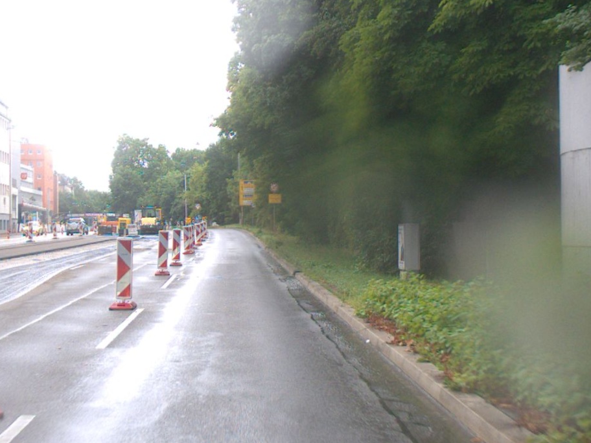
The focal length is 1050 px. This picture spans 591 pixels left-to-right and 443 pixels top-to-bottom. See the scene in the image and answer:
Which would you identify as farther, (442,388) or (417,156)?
(417,156)

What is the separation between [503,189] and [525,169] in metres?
2.36

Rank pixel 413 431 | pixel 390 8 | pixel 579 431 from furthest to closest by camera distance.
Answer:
pixel 390 8
pixel 413 431
pixel 579 431

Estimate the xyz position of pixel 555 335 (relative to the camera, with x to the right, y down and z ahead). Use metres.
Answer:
(2.18, 0.91, 8.84)

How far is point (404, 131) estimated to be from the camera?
22978mm

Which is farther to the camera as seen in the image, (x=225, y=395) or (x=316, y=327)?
(x=316, y=327)

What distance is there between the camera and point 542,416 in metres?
7.45

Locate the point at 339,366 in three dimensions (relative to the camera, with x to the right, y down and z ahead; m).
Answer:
(0.48, 1.51, 11.39)

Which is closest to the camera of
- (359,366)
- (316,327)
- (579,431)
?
(579,431)

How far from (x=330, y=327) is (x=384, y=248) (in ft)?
41.6

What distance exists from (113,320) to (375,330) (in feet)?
15.4

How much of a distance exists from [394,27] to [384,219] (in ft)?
23.4

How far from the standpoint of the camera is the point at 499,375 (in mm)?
8897

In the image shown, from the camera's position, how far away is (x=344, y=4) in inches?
1097

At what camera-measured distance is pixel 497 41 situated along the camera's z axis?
19.9m

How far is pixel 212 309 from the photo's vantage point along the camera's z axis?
18320mm

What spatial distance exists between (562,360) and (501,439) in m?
0.70

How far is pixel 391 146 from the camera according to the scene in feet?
74.1

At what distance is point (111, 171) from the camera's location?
1925 cm

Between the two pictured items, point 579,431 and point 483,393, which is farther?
point 483,393

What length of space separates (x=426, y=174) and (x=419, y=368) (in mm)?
11796

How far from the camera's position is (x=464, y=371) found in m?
9.39

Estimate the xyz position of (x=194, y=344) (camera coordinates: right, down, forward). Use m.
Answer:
(-1.27, 1.48, 13.07)
